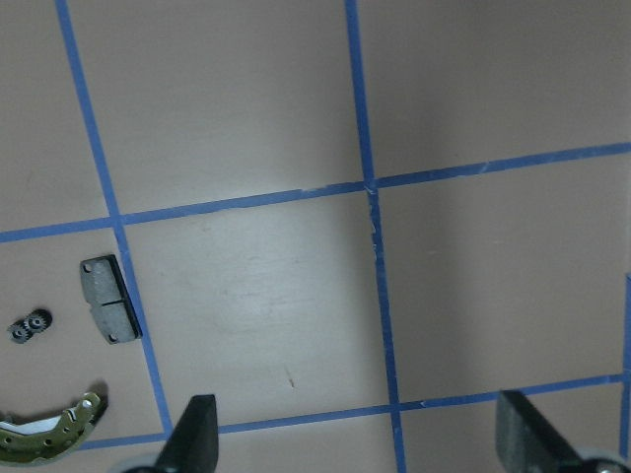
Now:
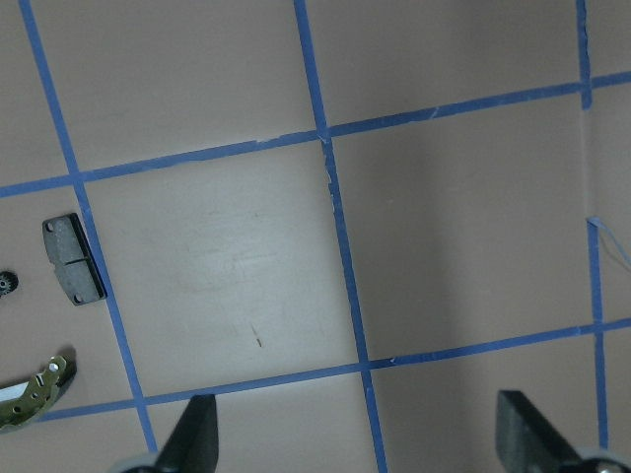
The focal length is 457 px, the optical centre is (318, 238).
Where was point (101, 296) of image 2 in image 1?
[136, 336]
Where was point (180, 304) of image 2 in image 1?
[216, 345]
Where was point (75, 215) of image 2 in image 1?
[114, 257]
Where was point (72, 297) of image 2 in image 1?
[107, 336]
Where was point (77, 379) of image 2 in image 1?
[108, 413]
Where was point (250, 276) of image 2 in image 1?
[288, 320]
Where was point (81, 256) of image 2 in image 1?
[118, 298]
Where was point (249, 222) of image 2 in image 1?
[290, 268]
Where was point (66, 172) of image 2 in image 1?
[106, 215]
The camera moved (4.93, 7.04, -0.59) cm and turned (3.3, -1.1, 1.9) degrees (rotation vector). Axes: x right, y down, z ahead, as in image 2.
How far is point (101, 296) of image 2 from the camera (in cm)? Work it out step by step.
Match in image 1: (136, 336)
Lens distortion: small
With the camera's turn undone = (136, 336) rotated by (-3.3, 1.1, -1.9) degrees = (147, 369)
Shift in y = 369 - 296 = 73 px
Pixels from centre = 369 - 238 = 131 px
Depth = (focal length * move down - pixels from centre * move ahead) / shift = (457 * 7.04 - 131 * (-0.59)) / 73 = (3217.28 - (-77.29)) / 73 = 3294.57 / 73 = 45.1 cm
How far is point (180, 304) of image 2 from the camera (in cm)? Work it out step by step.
Match in image 1: (216, 345)
Lens distortion: small
With the camera's turn undone = (216, 345) rotated by (-3.3, 1.1, -1.9) degrees = (228, 376)
Shift in y = 376 - 304 = 72 px
Pixels from centre = 376 - 238 = 138 px
Depth = (focal length * move down - pixels from centre * move ahead) / shift = (457 * 7.04 - 138 * (-0.59)) / 72 = (3217.28 - (-81.42)) / 72 = 3298.7 / 72 = 45.8 cm
